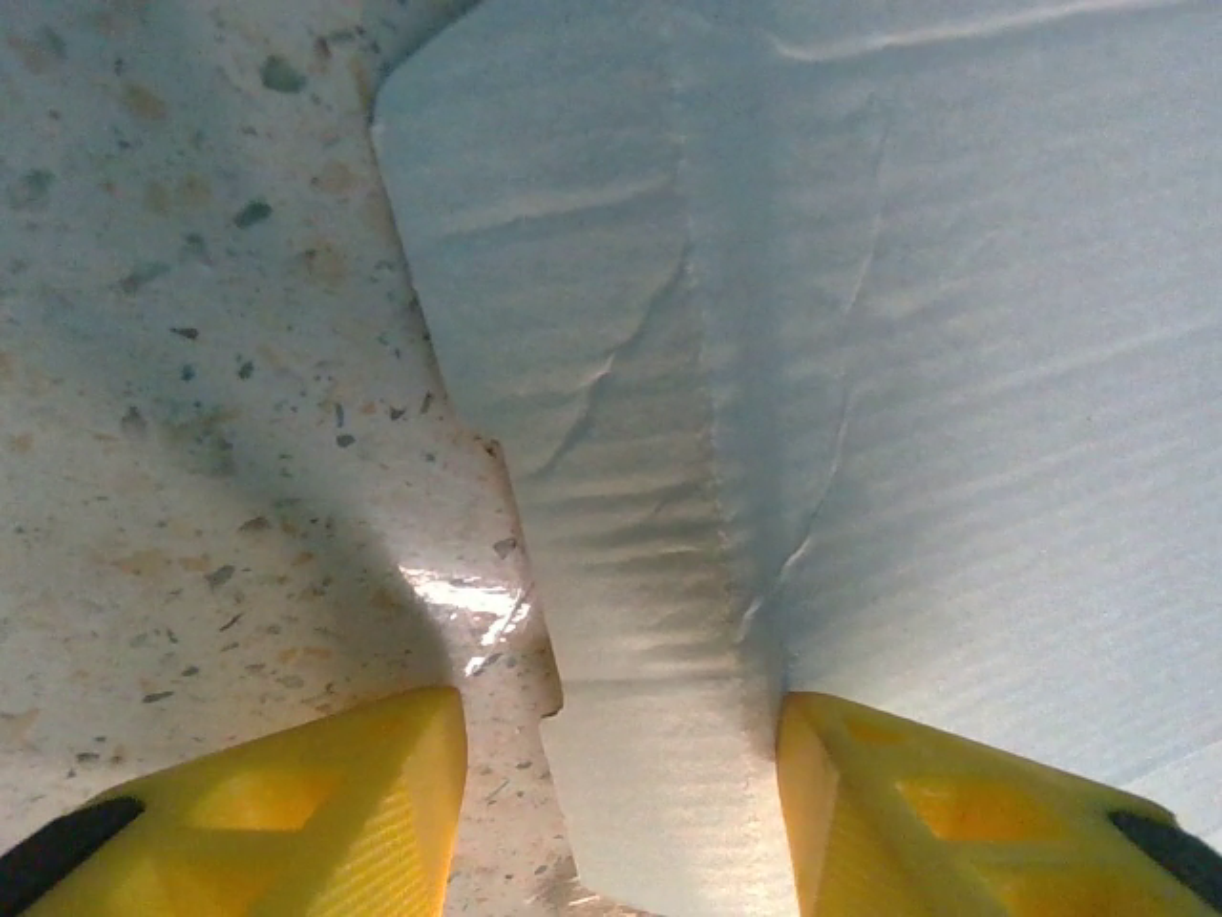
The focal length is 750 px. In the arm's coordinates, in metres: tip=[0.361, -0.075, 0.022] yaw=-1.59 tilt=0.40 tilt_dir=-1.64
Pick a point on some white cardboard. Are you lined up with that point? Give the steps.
White cardboard: at (821, 300)
Going straight down, the gripper lands at: (594, 680)
Offset right in the image ~ 0.028 m
Offset up in the image ~ 0.050 m
Image right, in the arm's axes = (cos(yaw), sin(yaw)) = (cos(-1.59), sin(-1.59)) = (-0.019, -1.000)
Image up, in the arm's axes = (-sin(yaw), cos(yaw)) = (1.000, -0.019)
Move = offset right * image right + offset up * image up = 0.028 * (-0.019, -1.000) + 0.050 * (1.000, -0.019) = (0.049, -0.029) m
Goal = tip + move = (0.361, -0.075) + (0.049, -0.029) = (0.410, -0.104) m
Length of the move = sqrt(0.049**2 + (-0.029)**2) = 0.057 m
Lined up (within 0.02 m)? 0.057 >= 0.02, so no
